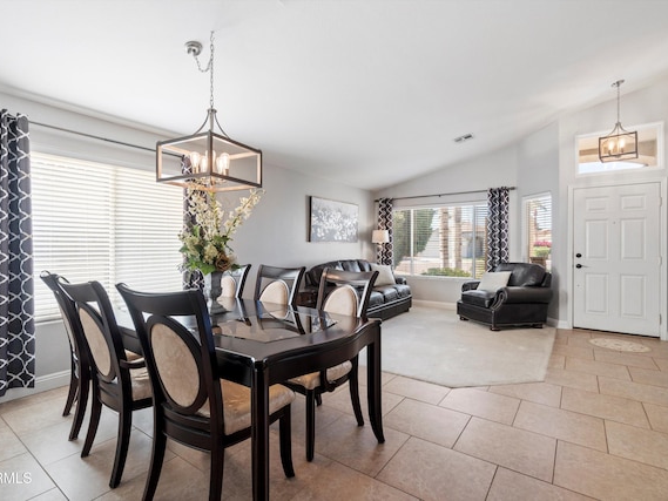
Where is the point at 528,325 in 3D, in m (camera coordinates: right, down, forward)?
(2.77, 1.07, 5.15)

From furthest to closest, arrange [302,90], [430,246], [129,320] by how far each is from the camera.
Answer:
[430,246], [302,90], [129,320]

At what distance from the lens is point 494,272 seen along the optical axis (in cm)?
570

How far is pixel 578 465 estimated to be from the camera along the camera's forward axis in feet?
6.47

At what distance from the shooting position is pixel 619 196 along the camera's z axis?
4.80 meters

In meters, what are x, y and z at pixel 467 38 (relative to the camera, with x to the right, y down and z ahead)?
(1.06, -1.69, 2.86)

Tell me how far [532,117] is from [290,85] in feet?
12.1

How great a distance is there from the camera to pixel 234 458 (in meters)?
2.00

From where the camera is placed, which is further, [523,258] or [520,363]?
[523,258]

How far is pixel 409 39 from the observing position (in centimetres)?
275

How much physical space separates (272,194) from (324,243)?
5.03 feet

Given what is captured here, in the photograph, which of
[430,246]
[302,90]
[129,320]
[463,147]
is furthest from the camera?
[430,246]

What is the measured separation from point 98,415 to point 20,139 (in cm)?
216

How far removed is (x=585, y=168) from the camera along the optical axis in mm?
5072

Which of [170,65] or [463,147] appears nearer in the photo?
[170,65]

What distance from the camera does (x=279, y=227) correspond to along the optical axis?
5.24 meters

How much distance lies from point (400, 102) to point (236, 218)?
2.48 metres

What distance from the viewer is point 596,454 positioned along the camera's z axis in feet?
6.80

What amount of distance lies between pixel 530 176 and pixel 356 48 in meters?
4.31

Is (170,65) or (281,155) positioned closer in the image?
(170,65)

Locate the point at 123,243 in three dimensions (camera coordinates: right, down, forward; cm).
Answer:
(-209, -7, 346)

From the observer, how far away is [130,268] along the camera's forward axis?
3.52 metres

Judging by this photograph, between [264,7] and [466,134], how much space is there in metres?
3.82
